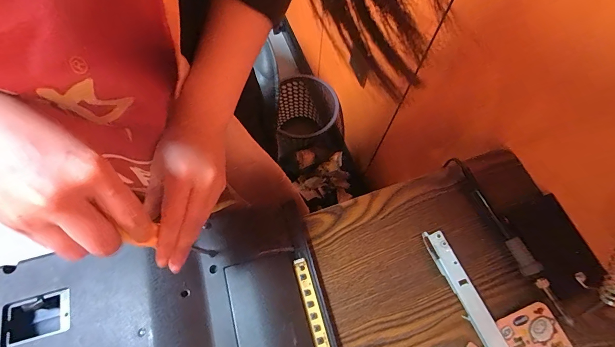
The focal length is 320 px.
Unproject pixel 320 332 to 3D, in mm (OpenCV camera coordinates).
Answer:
(14, 174, 346)

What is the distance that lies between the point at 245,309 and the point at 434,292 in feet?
0.713

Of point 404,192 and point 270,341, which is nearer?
point 270,341

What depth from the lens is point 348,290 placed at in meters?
0.378

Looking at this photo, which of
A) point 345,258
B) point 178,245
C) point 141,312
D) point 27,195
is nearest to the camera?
point 27,195

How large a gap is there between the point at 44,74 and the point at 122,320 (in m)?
0.238

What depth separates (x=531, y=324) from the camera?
0.348m

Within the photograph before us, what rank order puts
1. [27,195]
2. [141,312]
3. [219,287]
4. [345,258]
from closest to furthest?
[27,195] → [141,312] → [219,287] → [345,258]

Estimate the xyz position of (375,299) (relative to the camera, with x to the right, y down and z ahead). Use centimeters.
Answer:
(8.0, 14.8, 37.3)

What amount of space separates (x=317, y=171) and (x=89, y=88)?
0.800 m

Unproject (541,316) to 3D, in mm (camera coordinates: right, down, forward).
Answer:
(253, 155, 349)

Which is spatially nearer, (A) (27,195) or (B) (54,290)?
(A) (27,195)

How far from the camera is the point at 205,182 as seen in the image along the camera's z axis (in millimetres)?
257

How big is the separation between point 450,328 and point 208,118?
0.345 metres

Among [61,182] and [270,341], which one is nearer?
[61,182]

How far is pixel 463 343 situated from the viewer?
13.82 inches

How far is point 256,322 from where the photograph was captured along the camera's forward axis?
0.326 m

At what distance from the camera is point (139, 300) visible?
1.005 feet

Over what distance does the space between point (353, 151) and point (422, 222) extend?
2.341 feet

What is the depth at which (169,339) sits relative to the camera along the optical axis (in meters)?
0.301

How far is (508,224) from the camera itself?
0.387 metres

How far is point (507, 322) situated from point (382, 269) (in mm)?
141

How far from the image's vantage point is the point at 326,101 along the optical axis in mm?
1260
